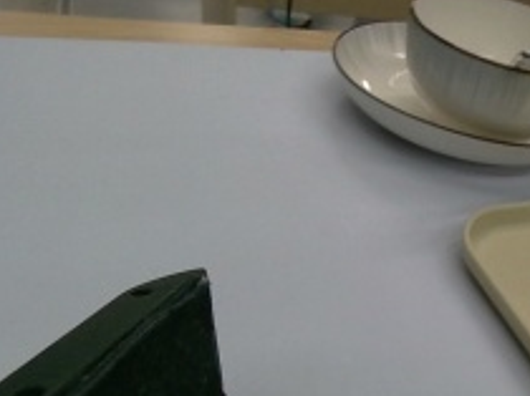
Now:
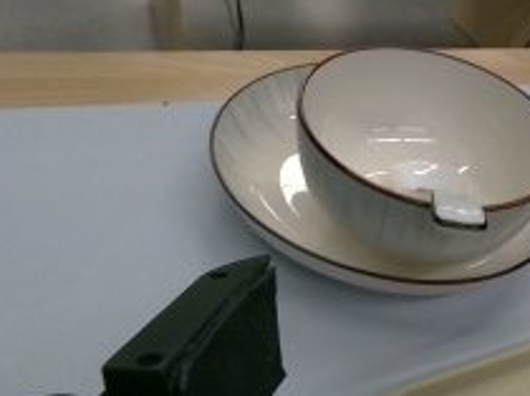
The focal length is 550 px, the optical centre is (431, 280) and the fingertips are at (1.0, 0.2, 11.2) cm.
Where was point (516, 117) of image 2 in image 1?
out of view
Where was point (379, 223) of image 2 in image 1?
[472, 90]
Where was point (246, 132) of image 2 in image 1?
[361, 51]
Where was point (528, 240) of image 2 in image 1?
out of view
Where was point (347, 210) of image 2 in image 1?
[447, 85]
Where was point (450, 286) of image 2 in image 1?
[523, 149]
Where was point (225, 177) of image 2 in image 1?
[350, 75]
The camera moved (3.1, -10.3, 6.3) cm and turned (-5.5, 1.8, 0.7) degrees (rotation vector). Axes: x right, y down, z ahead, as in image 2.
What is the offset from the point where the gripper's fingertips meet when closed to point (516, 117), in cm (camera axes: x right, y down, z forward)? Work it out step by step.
Match in image 1: out of view, so can't triangulate
Depth by eye ~ 26.2 cm
Right of the camera = (x - centre x) * depth / focal length = (516 - 431) * 26.2 / 550 = 4.0 cm
Down from the camera = (y - centre y) * depth / focal length = (117 - 280) * 26.2 / 550 = -7.8 cm
Offset = (right, down, depth) - fingertips = (4.0, -7.8, 26.2) - (1.0, 0.2, 11.2) = (3.0, -8.0, 15.0) cm
Would closing now pinch that exact spot? no
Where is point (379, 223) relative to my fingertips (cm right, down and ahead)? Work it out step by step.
Match in image 1: (472, 90)
Lens distortion: small
Without the rotation = (472, 90) rotated by (5.5, -1.8, -0.7) degrees = (453, 29)
Parallax in y = 29 - 223 = -194 px
Pixels from centre = 29 - 280 = -251 px
Depth = (focal length * move down - pixels from centre * move ahead) / parallax = (550 * (-10.3) - (-251) * 6.3) / (-194) = (-5665 - (-1581.3)) / (-194) = -4083.7 / (-194) = 21.1 cm
Right of the camera = (x - centre x) * depth / focal length = (379 - 431) * 21.1 / 550 = -2.0 cm
Down from the camera = (y - centre y) * depth / focal length = (223 - 280) * 21.1 / 550 = -2.2 cm
Offset = (right, down, depth) - fingertips = (-2.0, -2.2, 21.1) - (1.0, 0.2, 11.2) = (-3.0, -2.4, 9.9) cm
Would closing now pinch that exact spot? no
